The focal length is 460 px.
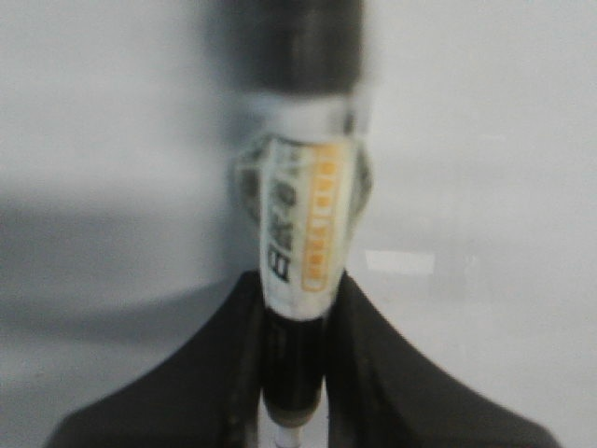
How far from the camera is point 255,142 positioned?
105mm

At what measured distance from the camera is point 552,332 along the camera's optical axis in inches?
5.70

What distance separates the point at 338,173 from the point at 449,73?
0.04 m

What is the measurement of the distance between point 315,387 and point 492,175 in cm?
6.9

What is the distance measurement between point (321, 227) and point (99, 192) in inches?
2.30

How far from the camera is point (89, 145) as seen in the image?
0.11 m

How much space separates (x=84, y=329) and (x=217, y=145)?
0.07 m

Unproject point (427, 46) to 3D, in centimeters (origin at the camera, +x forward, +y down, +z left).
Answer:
(10.6, -3.6, -2.9)

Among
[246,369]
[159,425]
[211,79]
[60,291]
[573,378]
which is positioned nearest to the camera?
[159,425]

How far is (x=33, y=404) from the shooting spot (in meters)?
0.14

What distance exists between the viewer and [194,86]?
0.345 feet

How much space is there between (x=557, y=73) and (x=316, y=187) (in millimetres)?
65

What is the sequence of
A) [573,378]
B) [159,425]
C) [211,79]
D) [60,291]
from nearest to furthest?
[159,425] < [211,79] < [60,291] < [573,378]

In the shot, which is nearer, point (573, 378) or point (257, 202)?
point (257, 202)

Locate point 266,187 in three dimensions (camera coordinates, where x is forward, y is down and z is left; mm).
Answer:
(102, -4, 7)

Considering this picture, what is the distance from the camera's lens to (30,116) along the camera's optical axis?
10.6 cm

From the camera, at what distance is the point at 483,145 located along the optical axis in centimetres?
11.6

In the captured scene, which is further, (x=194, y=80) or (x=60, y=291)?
(x=60, y=291)

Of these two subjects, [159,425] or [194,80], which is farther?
[194,80]

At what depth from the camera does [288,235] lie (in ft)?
0.33

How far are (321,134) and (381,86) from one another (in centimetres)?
2.1

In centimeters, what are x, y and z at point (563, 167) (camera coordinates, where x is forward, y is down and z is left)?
(11.9, -0.9, -6.8)

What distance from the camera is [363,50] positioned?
106 mm
